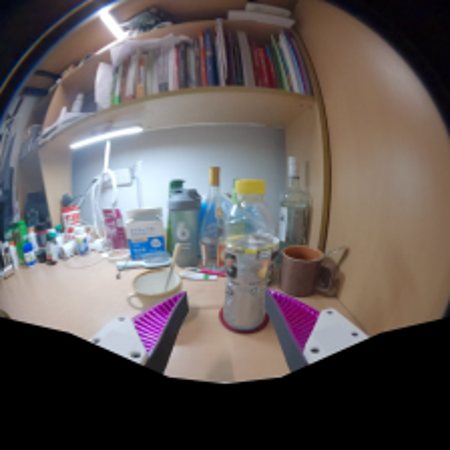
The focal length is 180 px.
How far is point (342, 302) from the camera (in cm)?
29.1
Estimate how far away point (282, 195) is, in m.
0.459
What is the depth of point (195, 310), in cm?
31.4
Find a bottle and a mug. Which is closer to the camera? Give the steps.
Bottle: pixel (248, 258), depth ≈ 21.2 cm
Mug: pixel (302, 270), depth ≈ 32.4 cm
Comparison: 21.2 < 32.4
Closer to the camera: bottle
